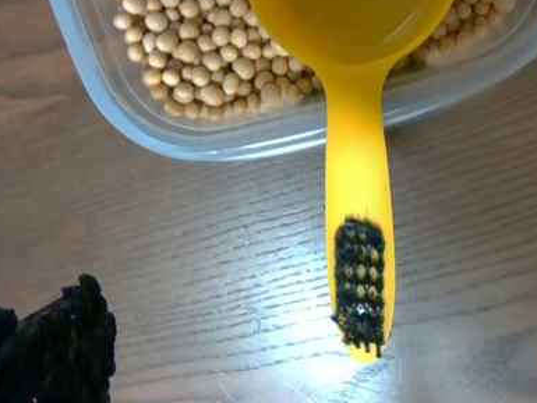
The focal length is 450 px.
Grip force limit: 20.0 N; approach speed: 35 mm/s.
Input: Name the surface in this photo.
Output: A brown wood-grain tabletop
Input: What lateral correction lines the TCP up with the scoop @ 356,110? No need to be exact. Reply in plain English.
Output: 1 cm right, approximately.
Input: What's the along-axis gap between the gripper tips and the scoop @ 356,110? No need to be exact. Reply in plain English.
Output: Roughly 6 cm ahead of the tips.
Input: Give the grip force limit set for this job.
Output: The grip force limit is 20.0 N.
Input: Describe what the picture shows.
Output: A yellow scoop with a bumpy black patch on its handle rests over a clear plastic container of round beige beans on a wood-grain surface, with a dark, rough object at the lower left edge.
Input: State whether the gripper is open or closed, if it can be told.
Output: It can't be told for sure, because only a dark, rough part at the lower left edge is in view.
